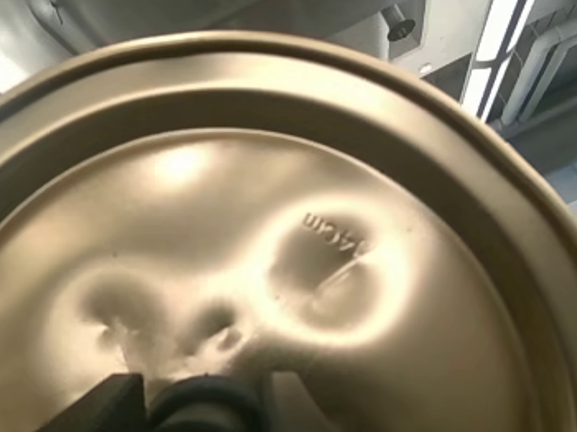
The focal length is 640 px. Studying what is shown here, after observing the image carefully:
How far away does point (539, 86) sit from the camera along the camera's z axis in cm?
437.0

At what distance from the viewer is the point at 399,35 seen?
320.9cm

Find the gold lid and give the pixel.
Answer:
(229, 211)

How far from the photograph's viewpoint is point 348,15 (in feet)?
7.60

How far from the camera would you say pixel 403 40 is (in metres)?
3.39

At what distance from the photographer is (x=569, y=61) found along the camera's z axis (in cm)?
446.2
